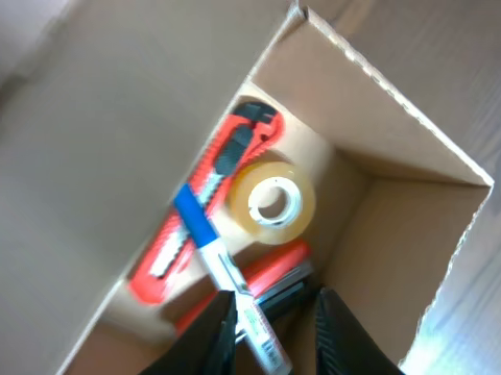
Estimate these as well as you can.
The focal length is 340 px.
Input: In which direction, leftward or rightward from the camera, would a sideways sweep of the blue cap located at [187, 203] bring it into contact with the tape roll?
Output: Rightward
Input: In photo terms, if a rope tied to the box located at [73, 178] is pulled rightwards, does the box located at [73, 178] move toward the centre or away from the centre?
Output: Toward the centre
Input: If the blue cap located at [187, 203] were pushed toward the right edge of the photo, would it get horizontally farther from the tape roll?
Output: No
